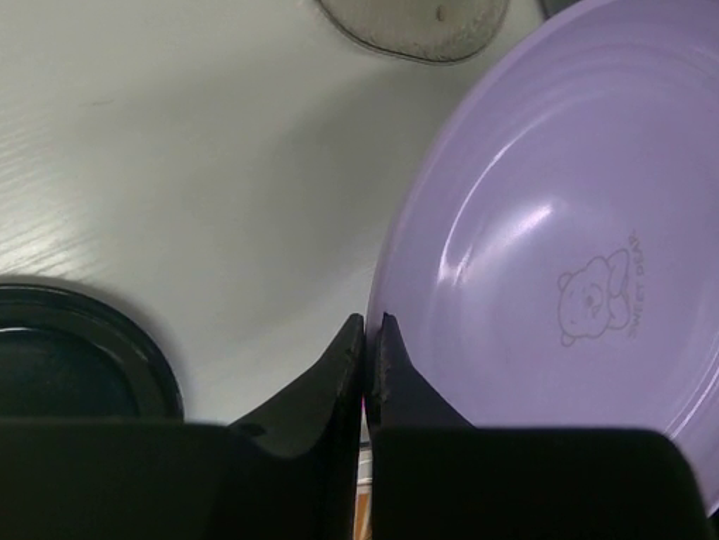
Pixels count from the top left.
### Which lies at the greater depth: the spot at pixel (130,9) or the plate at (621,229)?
spot at pixel (130,9)

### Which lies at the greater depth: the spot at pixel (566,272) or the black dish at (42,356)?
black dish at (42,356)

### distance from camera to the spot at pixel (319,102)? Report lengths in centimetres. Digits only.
31.9

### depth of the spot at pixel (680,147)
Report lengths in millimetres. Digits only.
178

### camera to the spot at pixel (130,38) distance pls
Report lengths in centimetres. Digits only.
27.8

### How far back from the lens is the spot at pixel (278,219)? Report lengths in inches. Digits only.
12.5

